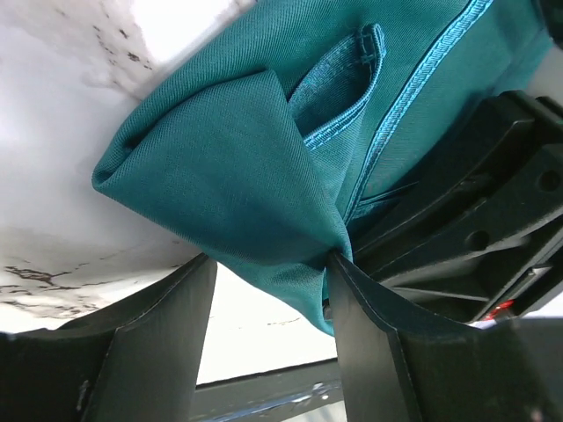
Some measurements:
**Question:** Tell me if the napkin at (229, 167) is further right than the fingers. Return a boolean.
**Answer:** false

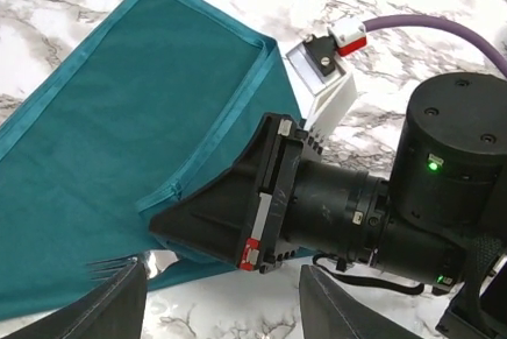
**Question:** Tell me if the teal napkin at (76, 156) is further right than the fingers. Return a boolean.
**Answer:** false

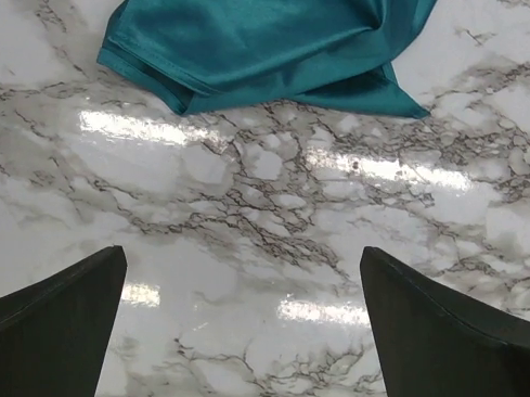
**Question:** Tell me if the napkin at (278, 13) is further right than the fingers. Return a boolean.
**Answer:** true

